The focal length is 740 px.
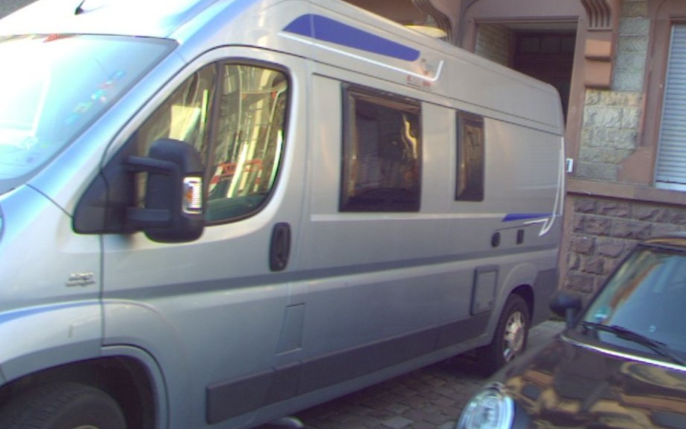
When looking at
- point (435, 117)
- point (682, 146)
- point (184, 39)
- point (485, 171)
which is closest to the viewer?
point (184, 39)

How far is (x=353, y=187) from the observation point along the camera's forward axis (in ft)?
13.9

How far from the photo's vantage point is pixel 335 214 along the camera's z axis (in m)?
3.79

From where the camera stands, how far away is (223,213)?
3261 mm

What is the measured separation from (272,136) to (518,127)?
2848 millimetres

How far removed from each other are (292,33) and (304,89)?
26cm

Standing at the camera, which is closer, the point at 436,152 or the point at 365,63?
the point at 365,63

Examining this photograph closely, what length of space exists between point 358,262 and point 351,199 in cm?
34

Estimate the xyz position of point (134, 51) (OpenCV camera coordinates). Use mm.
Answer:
(-859, -650, 3149)

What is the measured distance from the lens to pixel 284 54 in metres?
3.40

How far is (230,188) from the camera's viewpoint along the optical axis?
375 centimetres

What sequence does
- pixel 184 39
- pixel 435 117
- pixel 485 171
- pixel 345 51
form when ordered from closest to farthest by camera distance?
pixel 184 39
pixel 345 51
pixel 435 117
pixel 485 171

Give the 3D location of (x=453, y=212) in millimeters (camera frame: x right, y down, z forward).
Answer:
(738, -12, 4836)

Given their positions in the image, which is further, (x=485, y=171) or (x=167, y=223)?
(x=485, y=171)

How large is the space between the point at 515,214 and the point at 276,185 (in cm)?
271

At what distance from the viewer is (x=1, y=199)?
8.54 ft

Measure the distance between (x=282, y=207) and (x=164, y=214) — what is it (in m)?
0.82

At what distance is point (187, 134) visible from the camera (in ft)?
12.7

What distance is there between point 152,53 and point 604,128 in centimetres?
645

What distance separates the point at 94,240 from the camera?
274cm

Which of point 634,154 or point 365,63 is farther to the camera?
point 634,154

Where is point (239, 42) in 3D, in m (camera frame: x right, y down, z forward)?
(-0.44, -0.72, 3.25)

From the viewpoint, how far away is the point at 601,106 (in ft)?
27.2
